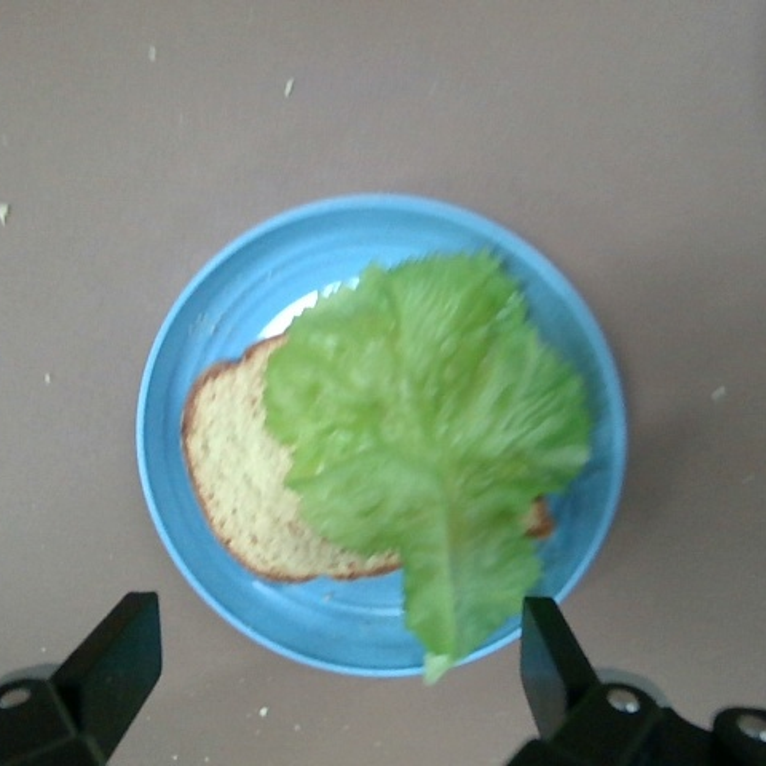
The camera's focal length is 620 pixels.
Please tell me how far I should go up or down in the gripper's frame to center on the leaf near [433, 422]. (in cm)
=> The gripper should go 4 centimetres up.
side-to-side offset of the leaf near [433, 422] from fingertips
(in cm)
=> Close to 3 centimetres right.
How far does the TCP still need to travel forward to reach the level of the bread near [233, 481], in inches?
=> 4 inches forward.
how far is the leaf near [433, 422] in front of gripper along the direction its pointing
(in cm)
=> The leaf near [433, 422]: 8 centimetres.
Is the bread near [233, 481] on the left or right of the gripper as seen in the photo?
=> Left!
